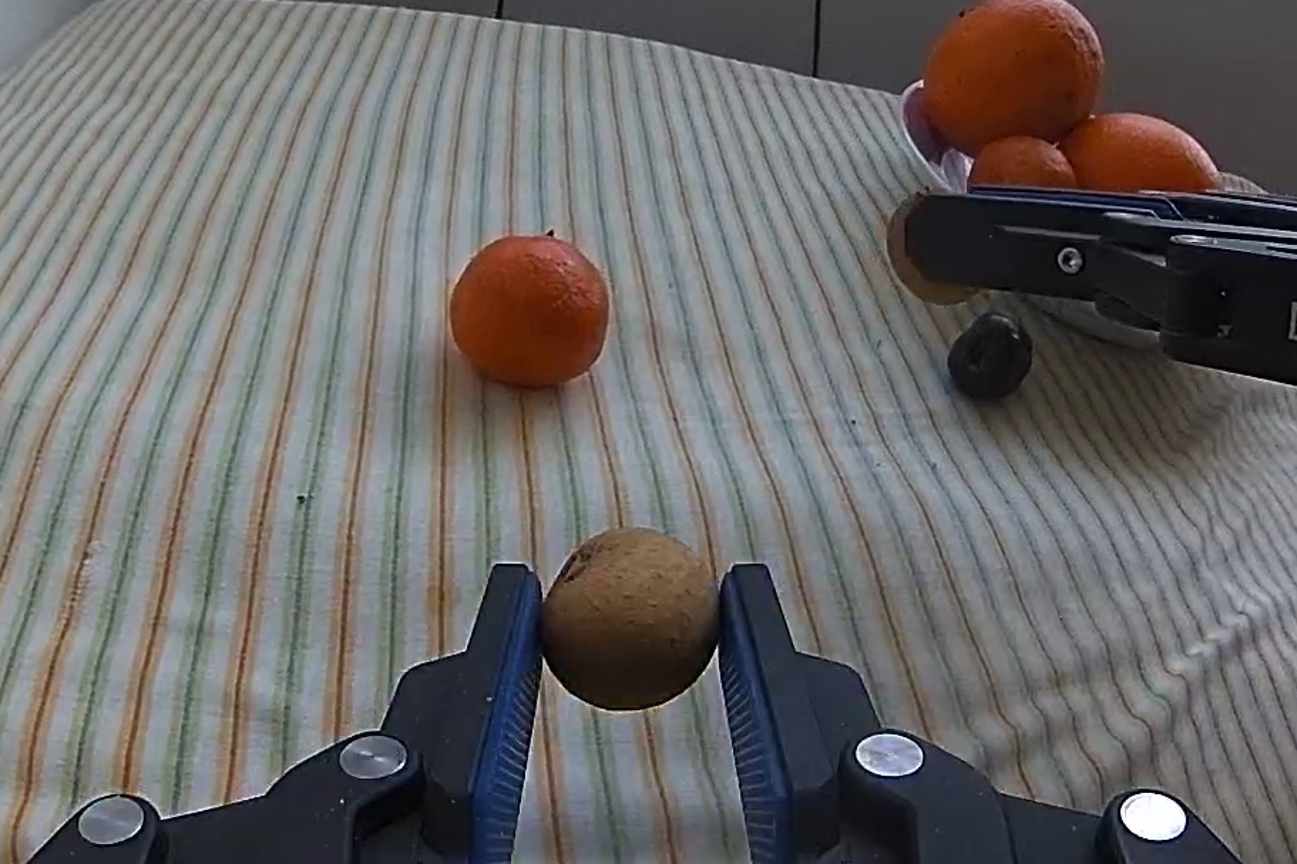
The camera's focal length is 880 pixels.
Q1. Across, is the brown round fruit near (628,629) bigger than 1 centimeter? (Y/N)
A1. Y

